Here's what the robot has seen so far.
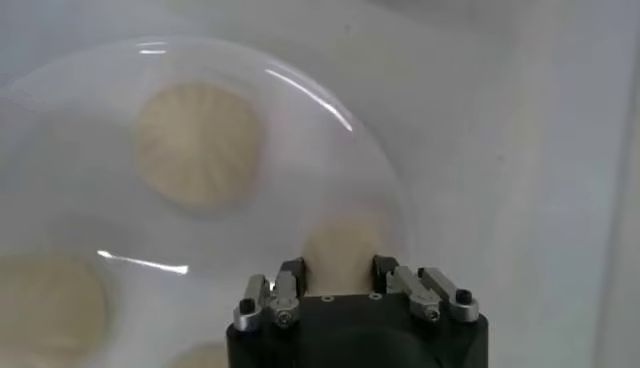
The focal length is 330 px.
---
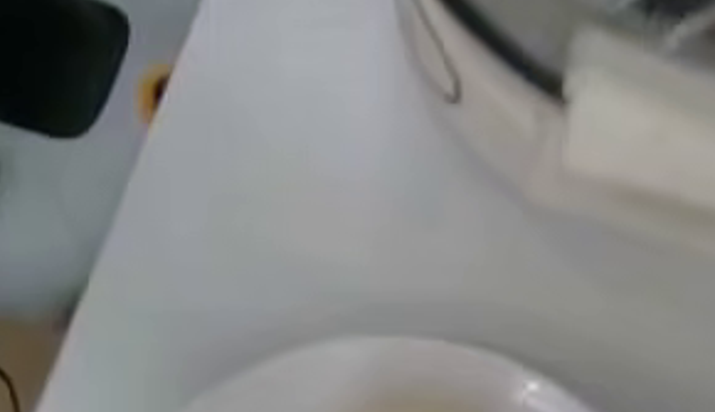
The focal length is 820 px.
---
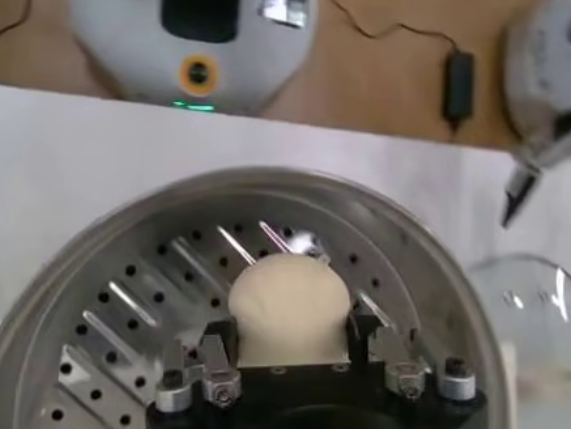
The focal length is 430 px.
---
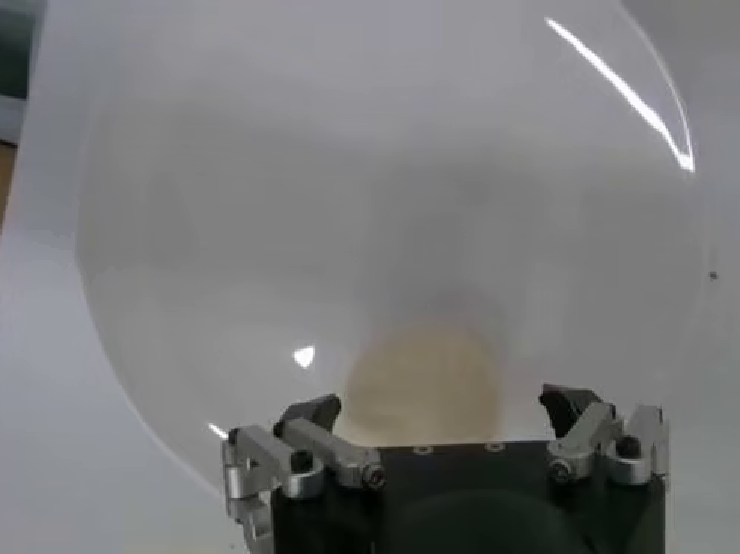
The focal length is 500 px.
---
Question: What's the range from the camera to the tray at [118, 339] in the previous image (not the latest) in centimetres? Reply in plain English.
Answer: The distance from the camera to the tray at [118, 339] in the previous image (not the latest) is 26.4 centimeters.

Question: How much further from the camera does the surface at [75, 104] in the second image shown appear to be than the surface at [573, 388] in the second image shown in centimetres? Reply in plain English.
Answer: The surface at [75, 104] in the second image shown is farther from the camera than the surface at [573, 388] in the second image shown by 60.2 centimeters.

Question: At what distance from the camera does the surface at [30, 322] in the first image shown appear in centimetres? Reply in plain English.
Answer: The photo places the surface at [30, 322] in the first image shown at a depth of 20.9 centimeters.

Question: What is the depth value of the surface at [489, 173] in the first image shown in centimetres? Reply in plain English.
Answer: The surface at [489, 173] in the first image shown lies at roughly 32.2 centimeters from the camera.

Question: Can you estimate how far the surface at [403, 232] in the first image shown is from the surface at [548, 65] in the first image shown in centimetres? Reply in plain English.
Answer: Going straight from the surface at [548, 65] in the first image shown to the surface at [403, 232] in the first image shown covers 25.2 centimeters.

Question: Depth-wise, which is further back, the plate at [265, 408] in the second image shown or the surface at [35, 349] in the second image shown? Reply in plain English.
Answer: Of the plate at [265, 408] in the second image shown and the surface at [35, 349] in the second image shown, the more remote from the camera is the surface at [35, 349] in the second image shown.

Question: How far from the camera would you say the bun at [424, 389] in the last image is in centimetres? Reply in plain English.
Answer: The z-distance from the camera to the bun at [424, 389] in the last image is 25.9 centimeters.

